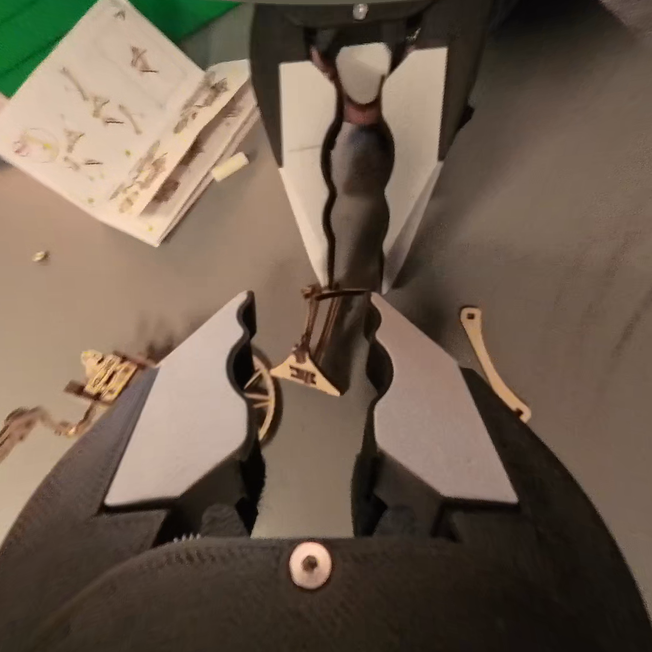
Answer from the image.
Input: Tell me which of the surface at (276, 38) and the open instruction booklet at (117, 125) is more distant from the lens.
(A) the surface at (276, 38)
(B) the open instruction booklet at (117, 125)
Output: (B) the open instruction booklet at (117, 125)
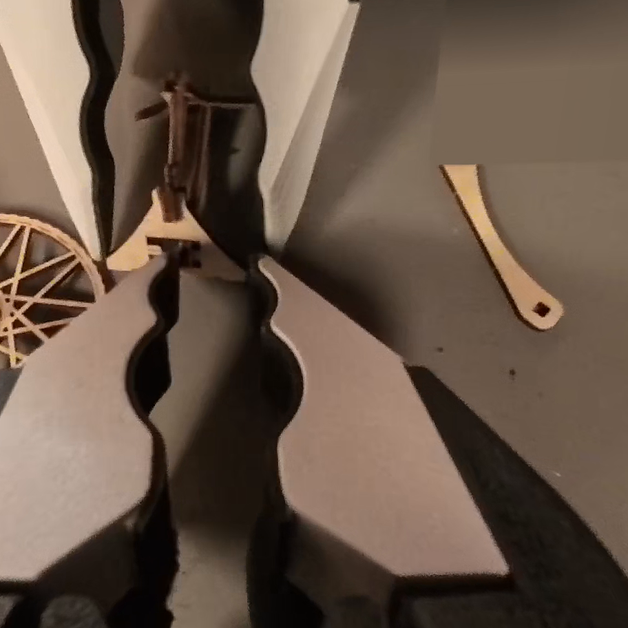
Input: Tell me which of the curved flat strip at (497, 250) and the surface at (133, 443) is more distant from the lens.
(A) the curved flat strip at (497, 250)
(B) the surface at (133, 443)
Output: (A) the curved flat strip at (497, 250)
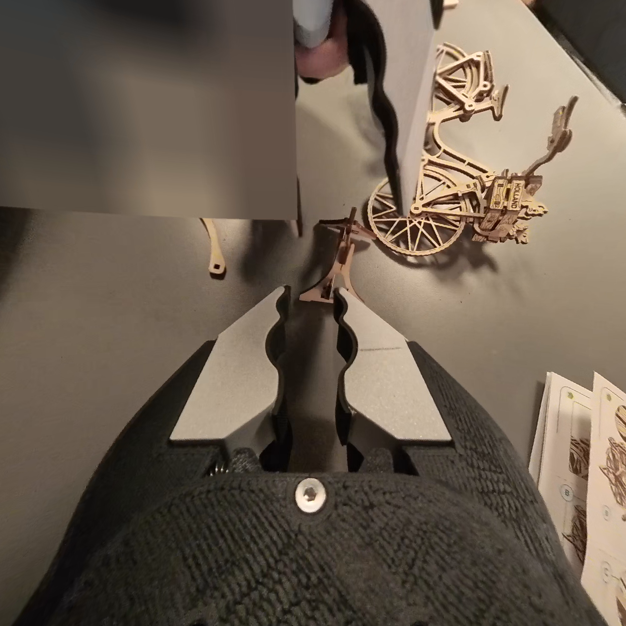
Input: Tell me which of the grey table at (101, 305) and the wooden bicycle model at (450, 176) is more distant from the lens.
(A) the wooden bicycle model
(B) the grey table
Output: (A) the wooden bicycle model
